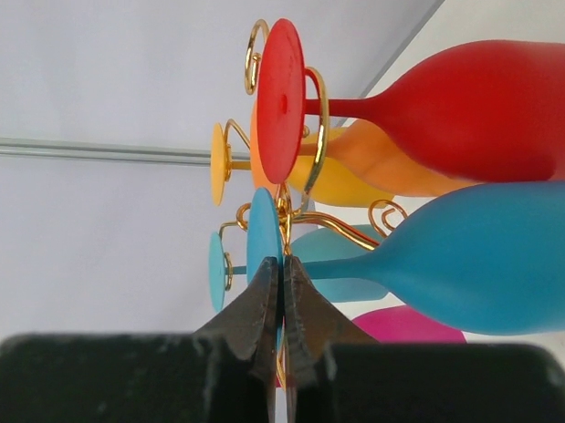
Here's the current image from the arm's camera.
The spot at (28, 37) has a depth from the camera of 614mm.
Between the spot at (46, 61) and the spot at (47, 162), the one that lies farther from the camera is the spot at (47, 162).
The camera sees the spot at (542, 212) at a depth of 145mm.
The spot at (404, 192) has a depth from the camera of 298mm.
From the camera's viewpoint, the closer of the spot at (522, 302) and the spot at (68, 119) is the spot at (522, 302).
